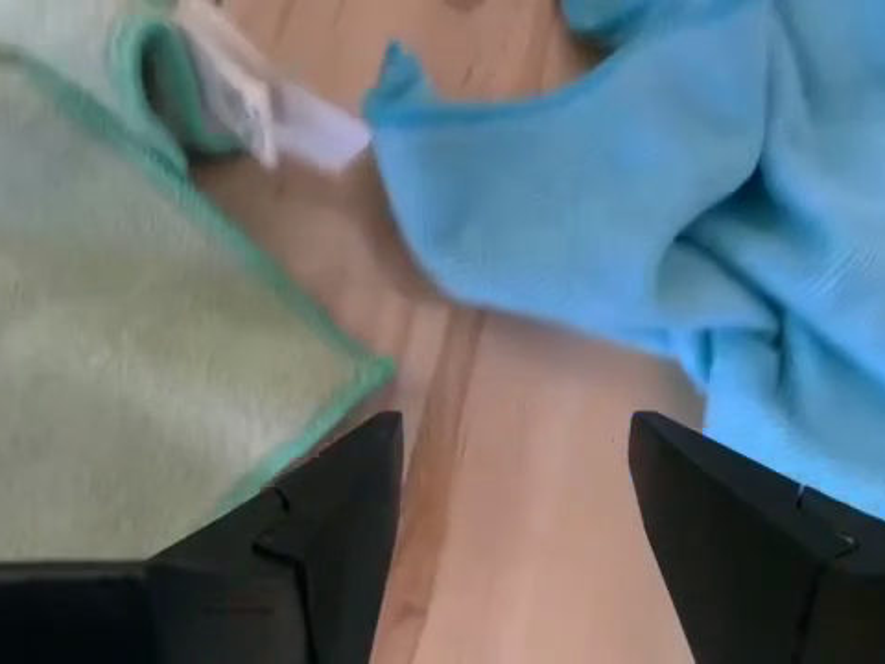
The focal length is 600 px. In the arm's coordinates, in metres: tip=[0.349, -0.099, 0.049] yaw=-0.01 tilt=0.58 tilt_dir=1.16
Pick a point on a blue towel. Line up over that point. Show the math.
Blue towel: pixel (762, 203)
Going straight down, the gripper lands at: (454, 442)
Gap right in the picture ≈ 0.086 m
Gap up in the picture ≈ 0.068 m
Picture right, in the arm's axes = (cos(yaw), sin(yaw)) = (cos(-0.01), sin(-0.01)) = (1.000, -0.010)
Picture up, in the arm's axes = (-sin(yaw), cos(yaw)) = (0.010, 1.000)
Move = gap right · picture right + gap up · picture up = 0.086 · (1.000, -0.010) + 0.068 · (0.010, 1.000) = (0.087, 0.067) m
Goal = tip + move = (0.349, -0.099) + (0.087, 0.067) = (0.436, -0.032) m
Distance to move = √(0.087² + 0.067²) = 0.110 m
Lined up before moving (within 0.02 m)? 0.110 ≥ 0.02, so no
